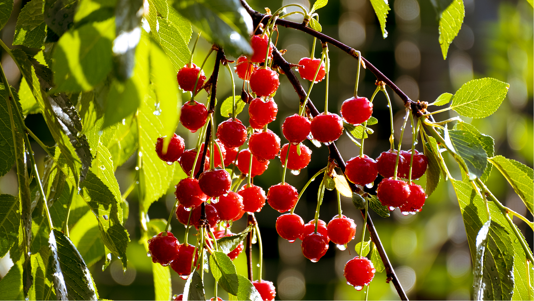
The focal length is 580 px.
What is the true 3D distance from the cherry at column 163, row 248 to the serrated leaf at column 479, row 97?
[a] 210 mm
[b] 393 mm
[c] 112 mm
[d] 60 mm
a
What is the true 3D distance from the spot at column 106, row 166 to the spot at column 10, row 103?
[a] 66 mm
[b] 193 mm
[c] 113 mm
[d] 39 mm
a
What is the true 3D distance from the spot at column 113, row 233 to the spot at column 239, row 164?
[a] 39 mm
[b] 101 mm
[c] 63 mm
b
